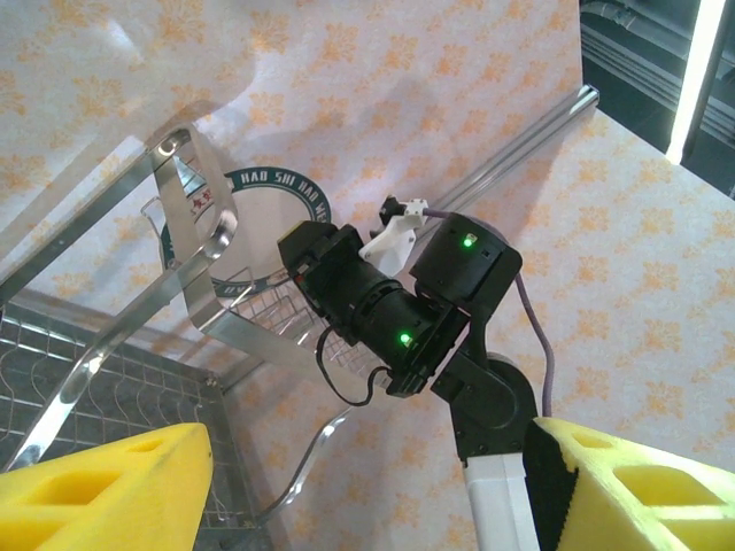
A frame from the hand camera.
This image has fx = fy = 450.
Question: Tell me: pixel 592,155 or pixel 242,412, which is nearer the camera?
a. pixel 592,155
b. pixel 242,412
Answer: a

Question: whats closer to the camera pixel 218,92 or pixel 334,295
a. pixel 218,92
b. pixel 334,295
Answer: b

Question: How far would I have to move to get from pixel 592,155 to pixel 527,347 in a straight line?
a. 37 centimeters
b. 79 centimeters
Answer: a

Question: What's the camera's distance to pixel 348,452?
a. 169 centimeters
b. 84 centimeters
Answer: b

